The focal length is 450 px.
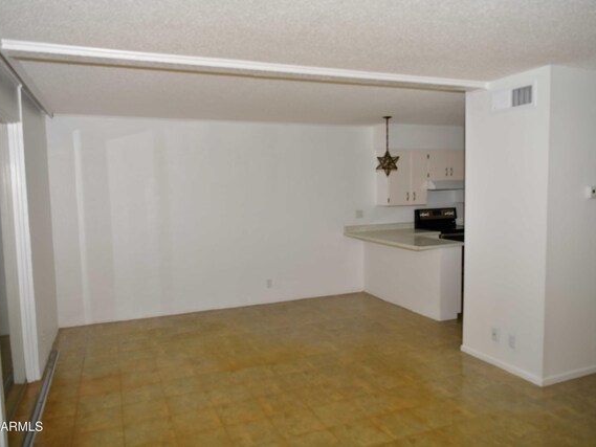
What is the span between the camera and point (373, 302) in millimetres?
6025

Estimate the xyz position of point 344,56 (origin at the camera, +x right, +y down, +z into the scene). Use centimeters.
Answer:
(30, -108, 289)

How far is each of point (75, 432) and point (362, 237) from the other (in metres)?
4.12

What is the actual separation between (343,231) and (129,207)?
2.90 metres

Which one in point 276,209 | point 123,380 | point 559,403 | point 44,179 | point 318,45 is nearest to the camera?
point 318,45

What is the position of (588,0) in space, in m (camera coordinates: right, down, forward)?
(1.34, -1.03, 2.05)

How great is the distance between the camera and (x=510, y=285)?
11.9 ft

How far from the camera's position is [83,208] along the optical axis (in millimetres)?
5128

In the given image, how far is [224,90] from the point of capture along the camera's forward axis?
3.89 m

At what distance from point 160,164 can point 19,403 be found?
2.98 m

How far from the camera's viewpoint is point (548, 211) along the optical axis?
3.29 metres

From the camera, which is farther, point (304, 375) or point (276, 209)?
point (276, 209)

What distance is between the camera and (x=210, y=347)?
445cm

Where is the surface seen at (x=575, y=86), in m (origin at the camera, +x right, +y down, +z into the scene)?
(2.08, -1.03, 3.32)

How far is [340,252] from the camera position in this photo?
6.45 meters

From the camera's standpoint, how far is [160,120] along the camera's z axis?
538cm

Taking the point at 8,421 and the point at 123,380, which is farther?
the point at 123,380

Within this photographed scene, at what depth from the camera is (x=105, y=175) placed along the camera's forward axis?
204 inches

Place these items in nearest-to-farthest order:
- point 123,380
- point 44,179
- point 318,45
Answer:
point 318,45
point 123,380
point 44,179

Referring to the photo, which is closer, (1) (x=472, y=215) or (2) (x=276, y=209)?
(1) (x=472, y=215)

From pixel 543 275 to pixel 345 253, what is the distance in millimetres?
3344

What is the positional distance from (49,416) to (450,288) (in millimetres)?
4074

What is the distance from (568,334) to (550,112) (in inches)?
67.8
